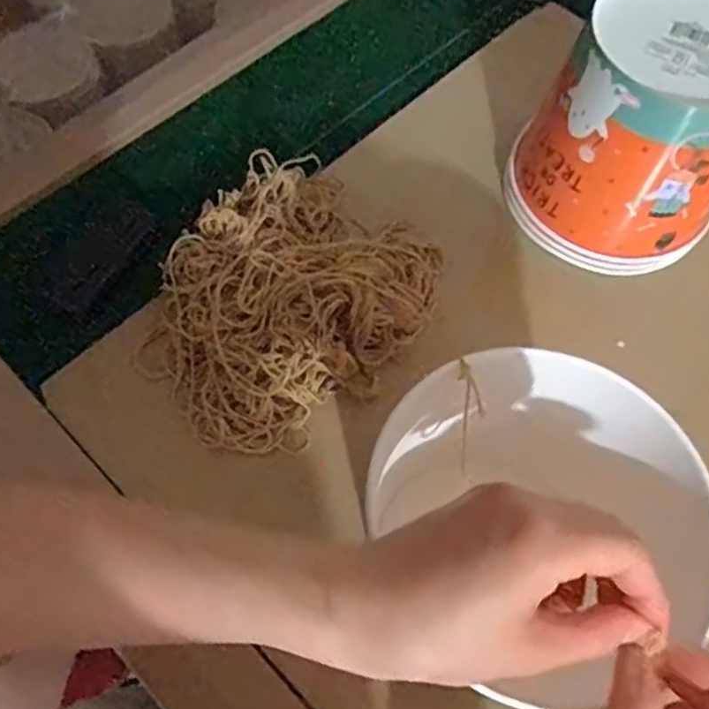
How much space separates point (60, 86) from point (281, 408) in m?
0.773

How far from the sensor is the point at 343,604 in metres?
0.251

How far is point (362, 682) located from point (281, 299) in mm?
236

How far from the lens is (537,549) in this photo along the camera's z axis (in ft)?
0.789

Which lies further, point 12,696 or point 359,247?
point 359,247

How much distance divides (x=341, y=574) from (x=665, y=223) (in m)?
0.373

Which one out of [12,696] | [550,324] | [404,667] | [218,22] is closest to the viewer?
[404,667]

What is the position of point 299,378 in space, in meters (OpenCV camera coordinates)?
(-0.036, 0.016, 0.457)

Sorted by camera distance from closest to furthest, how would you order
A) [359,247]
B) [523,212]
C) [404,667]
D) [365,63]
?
[404,667] → [359,247] → [523,212] → [365,63]

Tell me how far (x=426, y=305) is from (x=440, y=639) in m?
0.300

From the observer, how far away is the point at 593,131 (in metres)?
0.466

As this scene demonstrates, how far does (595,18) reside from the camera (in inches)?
17.74

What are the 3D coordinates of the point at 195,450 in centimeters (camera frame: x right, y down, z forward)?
(-10.6, 6.4, 45.9)

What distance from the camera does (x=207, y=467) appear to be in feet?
1.487

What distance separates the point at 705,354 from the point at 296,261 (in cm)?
58.4

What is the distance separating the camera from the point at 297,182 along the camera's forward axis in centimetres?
53.0

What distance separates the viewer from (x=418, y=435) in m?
0.395

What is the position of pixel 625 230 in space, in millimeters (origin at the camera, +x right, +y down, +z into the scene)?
(192, -89, 507)

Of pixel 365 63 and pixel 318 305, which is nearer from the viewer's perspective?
pixel 318 305

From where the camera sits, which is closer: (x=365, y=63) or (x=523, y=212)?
(x=523, y=212)

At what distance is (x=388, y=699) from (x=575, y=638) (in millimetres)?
185

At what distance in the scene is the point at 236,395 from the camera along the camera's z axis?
0.460 metres

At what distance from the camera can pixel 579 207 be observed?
0.509 m
